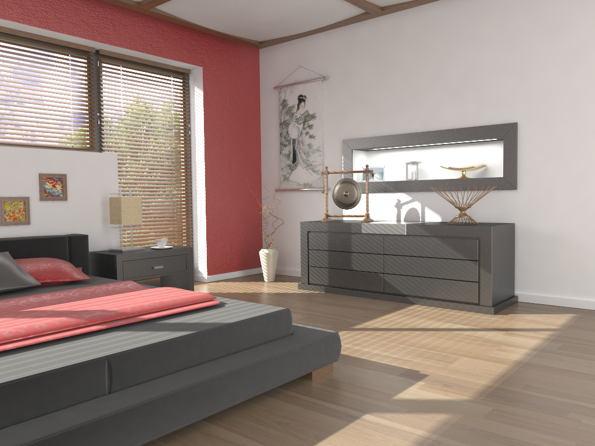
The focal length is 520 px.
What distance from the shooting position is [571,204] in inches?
146

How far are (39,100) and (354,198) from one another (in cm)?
267

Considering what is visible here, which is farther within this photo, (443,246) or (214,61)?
(214,61)

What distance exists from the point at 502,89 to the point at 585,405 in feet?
8.82

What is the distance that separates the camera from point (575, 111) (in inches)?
144

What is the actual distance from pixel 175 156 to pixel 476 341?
3323mm

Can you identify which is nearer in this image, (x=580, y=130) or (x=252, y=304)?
(x=252, y=304)

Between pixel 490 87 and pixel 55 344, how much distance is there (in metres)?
3.57

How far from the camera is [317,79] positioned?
16.6 feet

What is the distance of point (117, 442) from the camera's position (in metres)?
1.53

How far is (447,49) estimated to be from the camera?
4.25m

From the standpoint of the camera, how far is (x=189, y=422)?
5.73 ft

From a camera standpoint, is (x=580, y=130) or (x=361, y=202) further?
(x=361, y=202)

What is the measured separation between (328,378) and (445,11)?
3.29 metres

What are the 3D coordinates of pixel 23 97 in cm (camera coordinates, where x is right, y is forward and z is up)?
(-207, 390, 95)

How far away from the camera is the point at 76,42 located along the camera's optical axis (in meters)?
4.16

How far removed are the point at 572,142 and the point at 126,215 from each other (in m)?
3.33

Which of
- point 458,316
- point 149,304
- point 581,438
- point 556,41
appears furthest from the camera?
point 556,41

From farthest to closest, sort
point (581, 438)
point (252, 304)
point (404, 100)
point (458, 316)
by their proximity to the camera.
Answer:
point (404, 100)
point (458, 316)
point (252, 304)
point (581, 438)

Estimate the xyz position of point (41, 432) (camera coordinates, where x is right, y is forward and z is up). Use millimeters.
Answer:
(-694, 1397, -569)

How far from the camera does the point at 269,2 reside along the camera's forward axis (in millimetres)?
3981

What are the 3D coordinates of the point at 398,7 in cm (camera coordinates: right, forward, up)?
(82, 420, 176)

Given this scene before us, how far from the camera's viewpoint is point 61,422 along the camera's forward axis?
57.5 inches
